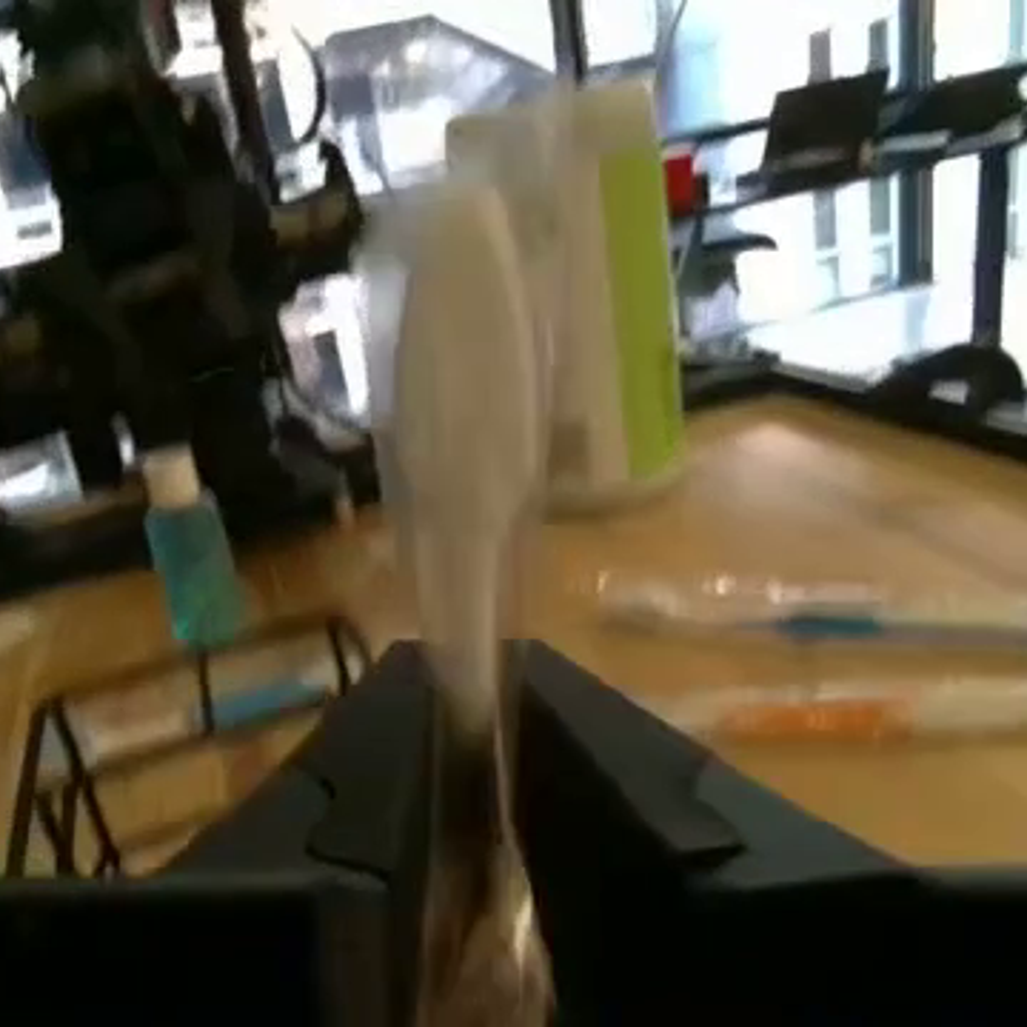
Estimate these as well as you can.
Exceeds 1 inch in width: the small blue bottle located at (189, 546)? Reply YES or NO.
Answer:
YES
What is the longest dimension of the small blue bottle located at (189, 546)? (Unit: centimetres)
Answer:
About 9.8 centimetres.
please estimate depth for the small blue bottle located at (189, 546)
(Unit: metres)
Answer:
Roughly 0.435 metres.
